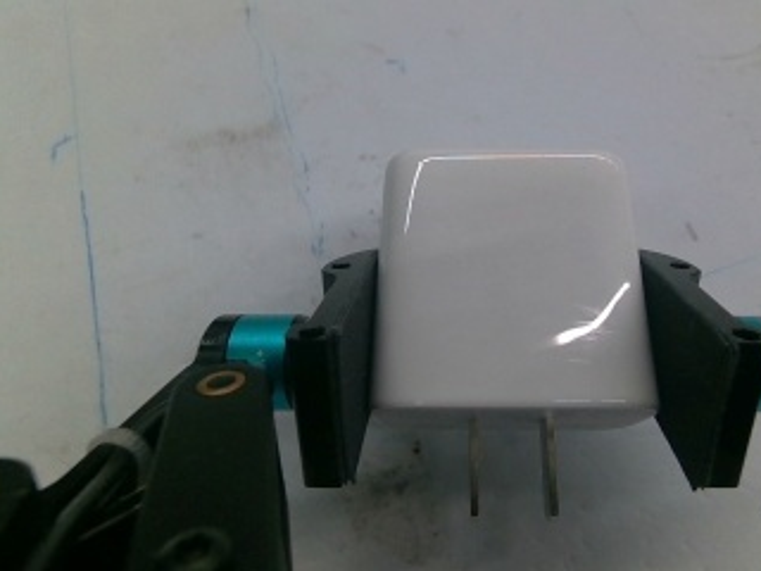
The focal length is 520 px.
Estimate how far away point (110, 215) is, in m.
0.132
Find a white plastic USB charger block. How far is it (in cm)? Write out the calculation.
Position in the image: (512, 331)
Edge pixels: (379, 290), (640, 290)
Span in the image = 640 - 379 = 261 px
Real span ≈ 4.1 cm
Distance = focal length · real span / span in the image = 520 · 4.1 / 261 = 8.2 cm
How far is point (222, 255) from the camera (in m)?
0.128
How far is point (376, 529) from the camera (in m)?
0.103
